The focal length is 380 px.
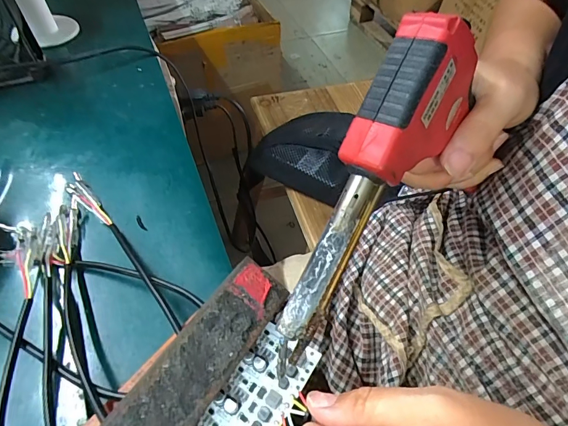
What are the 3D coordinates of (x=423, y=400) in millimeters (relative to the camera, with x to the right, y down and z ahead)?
(60, 80, 162)

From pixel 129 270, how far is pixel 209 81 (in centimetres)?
90.4

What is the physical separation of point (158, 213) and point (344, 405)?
0.191 meters

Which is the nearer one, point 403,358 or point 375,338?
point 403,358

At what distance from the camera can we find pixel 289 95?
72.6cm

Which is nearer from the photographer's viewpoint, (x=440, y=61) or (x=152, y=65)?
(x=440, y=61)

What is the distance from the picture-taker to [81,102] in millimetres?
367

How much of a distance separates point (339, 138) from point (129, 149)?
0.300 meters

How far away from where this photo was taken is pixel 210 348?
0.192m

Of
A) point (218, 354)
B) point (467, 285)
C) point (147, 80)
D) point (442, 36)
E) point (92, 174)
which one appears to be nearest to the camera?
point (442, 36)

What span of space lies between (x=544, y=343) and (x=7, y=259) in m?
0.347

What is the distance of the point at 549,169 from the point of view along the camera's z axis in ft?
0.676

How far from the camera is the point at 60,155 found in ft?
1.075

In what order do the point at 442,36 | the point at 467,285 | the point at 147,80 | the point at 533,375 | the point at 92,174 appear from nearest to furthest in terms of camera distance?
the point at 442,36 < the point at 533,375 < the point at 467,285 < the point at 92,174 < the point at 147,80

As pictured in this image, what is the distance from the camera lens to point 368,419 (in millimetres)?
166

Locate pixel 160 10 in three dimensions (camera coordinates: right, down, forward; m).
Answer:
(-0.333, -0.552, 1.034)

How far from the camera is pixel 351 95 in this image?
0.738 m

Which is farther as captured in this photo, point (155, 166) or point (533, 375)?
point (155, 166)

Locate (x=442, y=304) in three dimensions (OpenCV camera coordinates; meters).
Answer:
(0.120, 0.069, 0.283)

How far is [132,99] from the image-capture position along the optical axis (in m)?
0.371

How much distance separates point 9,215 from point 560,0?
43.4 centimetres

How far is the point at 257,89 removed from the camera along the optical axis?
3.739 feet

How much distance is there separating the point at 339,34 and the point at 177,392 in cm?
203.8
